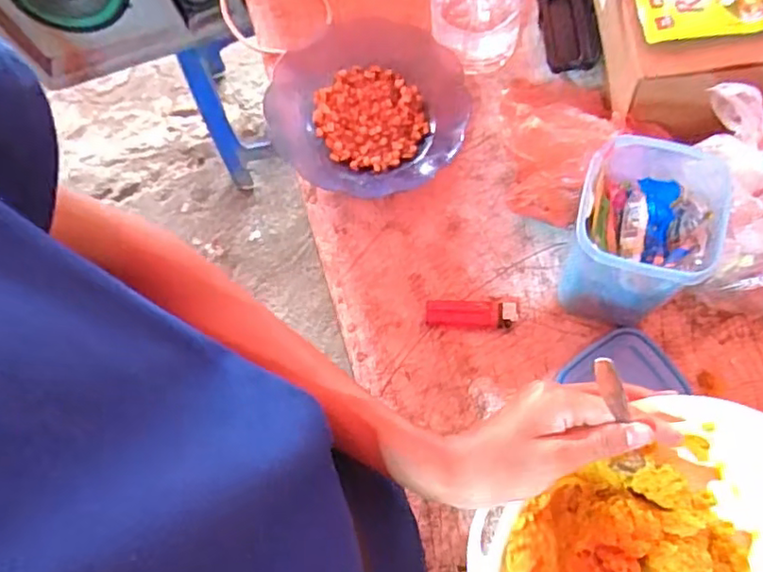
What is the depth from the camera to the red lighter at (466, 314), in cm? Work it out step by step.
Opposite edges: (425, 314), (518, 314)
Physical span parallel to the image plane ≈ 8.4 cm
Span in the image = 518 - 425 = 93 px
Focal length ≈ 620 px
Depth = focal length · physical span / span in the image = 620 · 8.4 / 93 = 56.0 cm
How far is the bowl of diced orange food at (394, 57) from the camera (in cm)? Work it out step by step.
Opposite edges: (263, 109), (471, 109)
Physical span parallel to the image plane ≈ 19.5 cm
Span in the image = 471 - 263 = 208 px
Depth = focal length · physical span / span in the image = 620 · 19.5 / 208 = 58.1 cm
